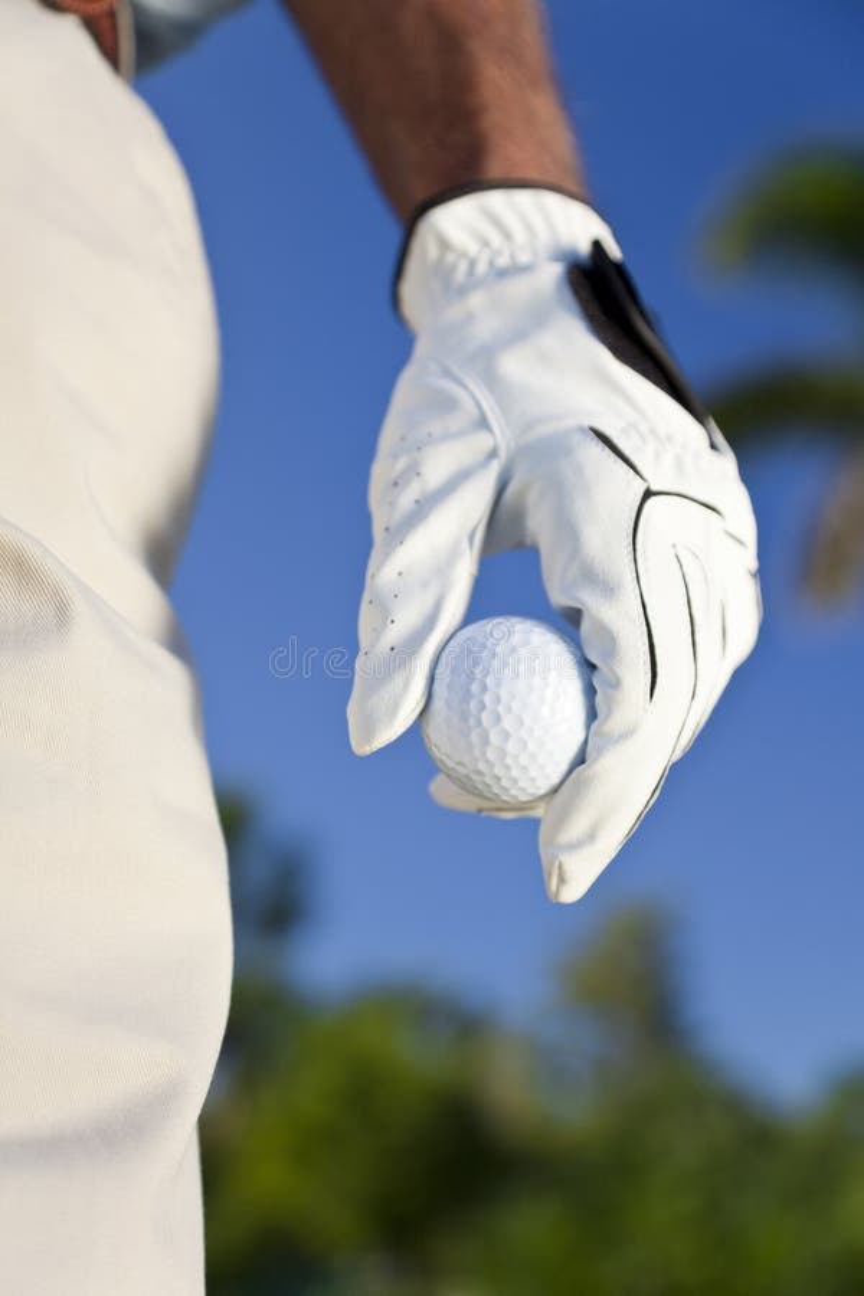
the index finger of glove at pixel (624, 689) how wide
1) 11 millimetres 2) 23 millimetres
2
42 millimetres: is the white golf glove at pixel (562, 486) wider than that?
1) No 2) Yes
2
What's the z-distance of the white golf glove at pixel (562, 486) from the camera?
1) 1190 millimetres 2) 299 millimetres 3) 2376 millimetres 4) 596 millimetres
4
To grasp the white golf ball at pixel (509, 709), what opening width is needed?
1) 44 millimetres 2) 20 millimetres
1
Before I go further, how long is the index finger of glove at pixel (624, 689)?
1) 96 millimetres 2) 61 millimetres
1
